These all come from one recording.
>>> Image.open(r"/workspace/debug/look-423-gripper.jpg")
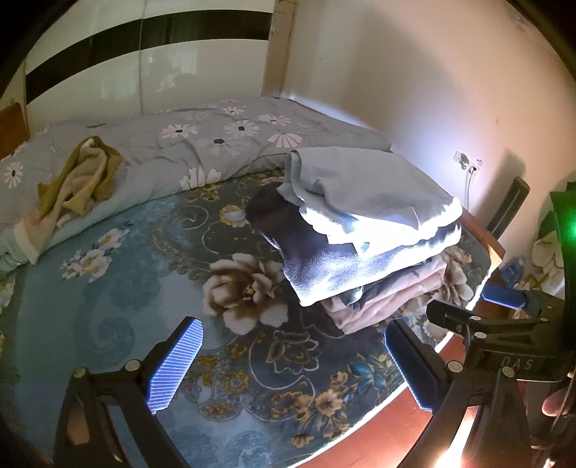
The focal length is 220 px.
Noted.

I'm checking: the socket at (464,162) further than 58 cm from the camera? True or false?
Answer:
True
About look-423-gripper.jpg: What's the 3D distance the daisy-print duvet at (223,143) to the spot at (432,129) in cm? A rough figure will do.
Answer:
170
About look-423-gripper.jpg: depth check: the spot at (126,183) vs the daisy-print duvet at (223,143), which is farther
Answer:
daisy-print duvet at (223,143)
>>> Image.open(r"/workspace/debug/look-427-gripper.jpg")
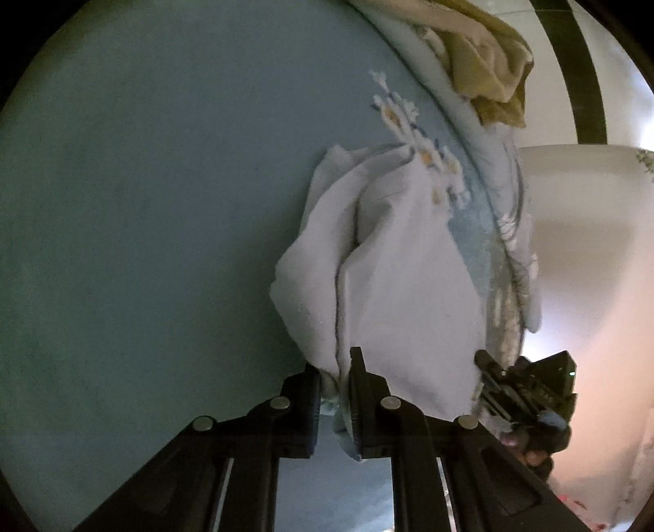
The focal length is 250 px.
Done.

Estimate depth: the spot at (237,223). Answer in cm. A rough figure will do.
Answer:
11
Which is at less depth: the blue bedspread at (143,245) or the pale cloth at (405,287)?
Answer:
blue bedspread
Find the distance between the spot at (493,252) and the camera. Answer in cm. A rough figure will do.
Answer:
40
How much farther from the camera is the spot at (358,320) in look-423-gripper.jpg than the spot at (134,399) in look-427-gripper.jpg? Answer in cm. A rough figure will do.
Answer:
23
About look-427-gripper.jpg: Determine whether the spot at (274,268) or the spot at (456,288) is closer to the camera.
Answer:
spot at (274,268)
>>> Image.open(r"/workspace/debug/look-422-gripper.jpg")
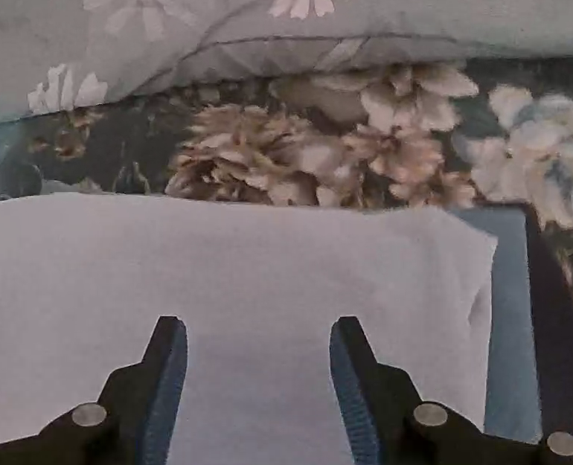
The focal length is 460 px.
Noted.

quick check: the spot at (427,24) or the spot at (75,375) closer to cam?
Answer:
spot at (75,375)
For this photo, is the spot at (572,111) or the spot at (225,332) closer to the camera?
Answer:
spot at (225,332)
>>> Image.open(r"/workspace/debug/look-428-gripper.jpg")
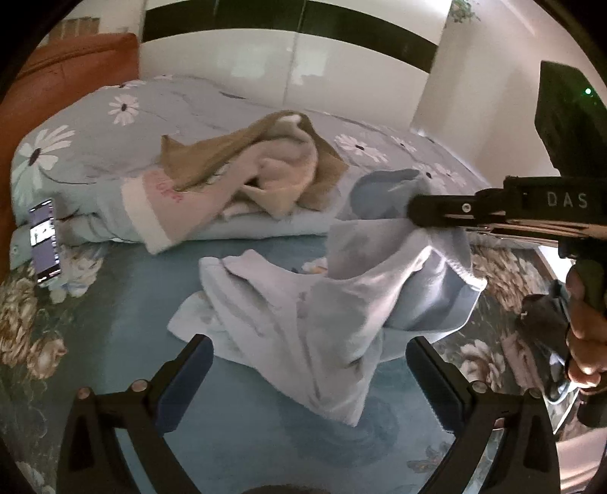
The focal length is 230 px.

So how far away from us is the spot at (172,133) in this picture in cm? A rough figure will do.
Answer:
59
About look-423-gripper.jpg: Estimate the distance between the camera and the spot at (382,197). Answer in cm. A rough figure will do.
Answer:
22
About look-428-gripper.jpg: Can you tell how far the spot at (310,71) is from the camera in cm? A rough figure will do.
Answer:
112
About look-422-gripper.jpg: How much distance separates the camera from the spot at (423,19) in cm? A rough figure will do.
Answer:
44
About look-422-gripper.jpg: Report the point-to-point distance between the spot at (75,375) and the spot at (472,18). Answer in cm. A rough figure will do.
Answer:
50
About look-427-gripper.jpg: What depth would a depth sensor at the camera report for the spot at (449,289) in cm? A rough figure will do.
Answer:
25
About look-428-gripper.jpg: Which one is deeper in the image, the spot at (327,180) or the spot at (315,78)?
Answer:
spot at (315,78)
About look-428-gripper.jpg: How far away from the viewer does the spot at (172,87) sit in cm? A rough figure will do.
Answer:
65
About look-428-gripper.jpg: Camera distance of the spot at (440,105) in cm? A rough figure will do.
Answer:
200
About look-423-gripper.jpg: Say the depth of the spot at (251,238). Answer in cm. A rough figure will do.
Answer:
43
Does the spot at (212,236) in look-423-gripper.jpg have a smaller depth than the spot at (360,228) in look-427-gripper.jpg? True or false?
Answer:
False
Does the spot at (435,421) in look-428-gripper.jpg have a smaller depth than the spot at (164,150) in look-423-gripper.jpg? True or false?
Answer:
True
